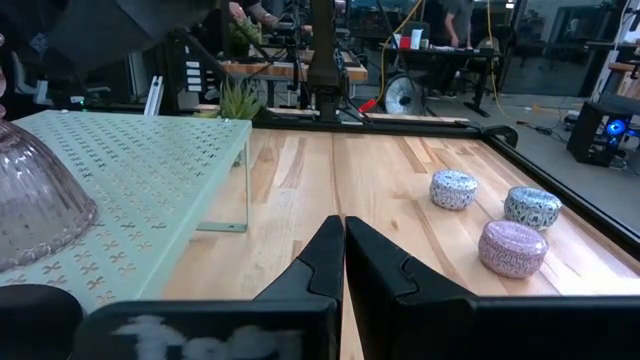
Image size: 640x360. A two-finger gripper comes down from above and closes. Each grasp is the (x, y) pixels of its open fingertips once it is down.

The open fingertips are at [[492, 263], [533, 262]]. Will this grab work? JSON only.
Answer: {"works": false, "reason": "too_narrow"}

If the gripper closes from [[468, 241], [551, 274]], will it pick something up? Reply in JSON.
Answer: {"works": true}

